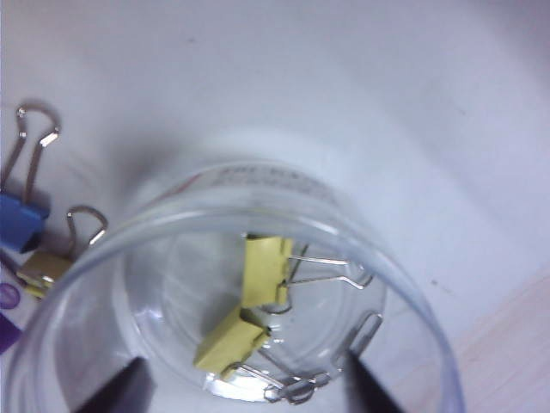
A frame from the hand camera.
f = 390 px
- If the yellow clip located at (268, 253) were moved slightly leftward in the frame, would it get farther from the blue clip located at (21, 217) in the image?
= no
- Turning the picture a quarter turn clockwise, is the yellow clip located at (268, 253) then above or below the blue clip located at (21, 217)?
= below
